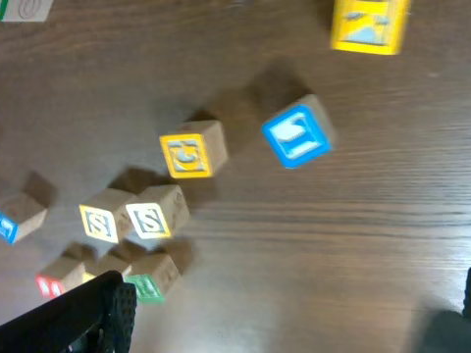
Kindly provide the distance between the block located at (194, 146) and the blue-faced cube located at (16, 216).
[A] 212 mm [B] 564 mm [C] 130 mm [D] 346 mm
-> [A] 212 mm
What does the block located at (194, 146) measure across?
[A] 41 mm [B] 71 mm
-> [A] 41 mm
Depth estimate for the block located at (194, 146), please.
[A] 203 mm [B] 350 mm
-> [A] 203 mm
